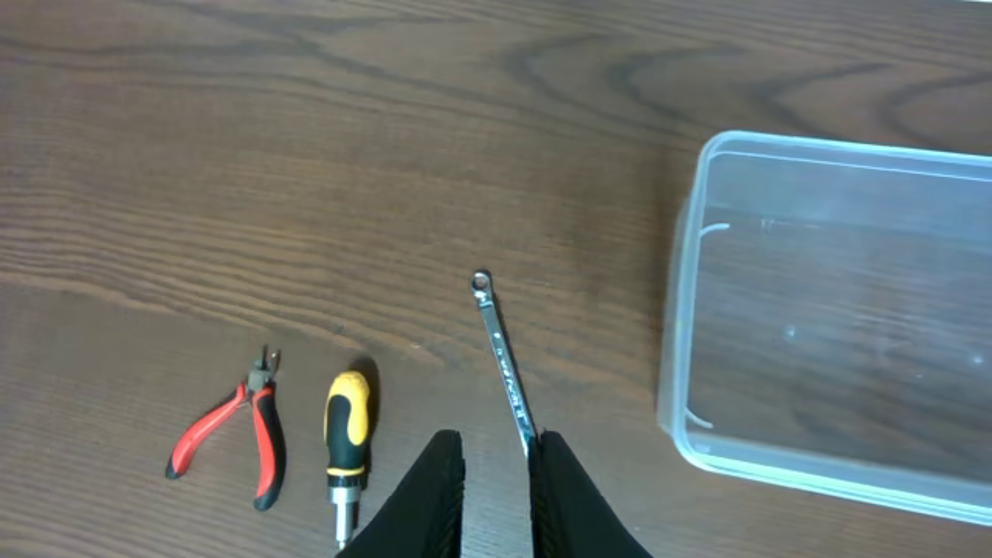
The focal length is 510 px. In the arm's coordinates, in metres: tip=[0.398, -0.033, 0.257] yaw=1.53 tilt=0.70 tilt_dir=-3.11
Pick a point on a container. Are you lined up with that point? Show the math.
Container: at (825, 392)
Where the gripper would land if lowered straight down: (520, 419)
Gap right in the picture ≈ 0.207 m
Gap up in the picture ≈ 0.018 m
Picture right, in the arm's axes = (cos(yaw), sin(yaw)) = (cos(1.53), sin(1.53)) = (0.041, 0.999)
Picture up, in the arm's axes = (-sin(yaw), cos(yaw)) = (-0.999, 0.041)
Move = gap right · picture right + gap up · picture up = 0.207 · (0.041, 0.999) + 0.018 · (-0.999, 0.041) = (-0.009, 0.208) m
Goal = tip + move = (0.398, -0.033) + (-0.009, 0.208) = (0.389, 0.175) m
Length of the move = √((-0.009)² + 0.208²) = 0.208 m
Lined up (within 0.02 m)? 0.208 ≥ 0.02, so no
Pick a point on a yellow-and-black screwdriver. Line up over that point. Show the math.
Yellow-and-black screwdriver: at (346, 413)
Where the gripper would land if lowered straight down: (520, 419)
Gap right in the picture ≈ -0.115 m
Gap up in the picture ≈ 0.003 m
Picture right, in the arm's axes = (cos(yaw), sin(yaw)) = (cos(1.53), sin(1.53)) = (0.041, 0.999)
Picture up, in the arm's axes = (-sin(yaw), cos(yaw)) = (-0.999, 0.041)
Move = gap right · picture right + gap up · picture up = -0.115 · (0.041, 0.999) + 0.003 · (-0.999, 0.041) = (-0.008, -0.115) m
Goal = tip + move = (0.398, -0.033) + (-0.008, -0.115) = (0.390, -0.148) m
Length of the move = √((-0.008)² + (-0.115)²) = 0.115 m
Lined up before moving (within 0.02 m)? 0.115 ≥ 0.02, so no
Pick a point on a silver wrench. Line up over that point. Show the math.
Silver wrench: at (481, 279)
Where the gripper would land if lowered straight down: (520, 419)
Gap right in the picture ≈ -0.029 m
Gap up in the picture ≈ 0.100 m
Picture right, in the arm's axes = (cos(yaw), sin(yaw)) = (cos(1.53), sin(1.53)) = (0.041, 0.999)
Picture up, in the arm's axes = (-sin(yaw), cos(yaw)) = (-0.999, 0.041)
Move = gap right · picture right + gap up · picture up = -0.029 · (0.041, 0.999) + 0.100 · (-0.999, 0.041) = (-0.101, -0.025) m
Goal = tip + move = (0.398, -0.033) + (-0.101, -0.025) = (0.297, -0.058) m
Length of the move = √((-0.101)² + (-0.025)²) = 0.104 m
Lined up before moving (within 0.02 m)? 0.104 ≥ 0.02, so no
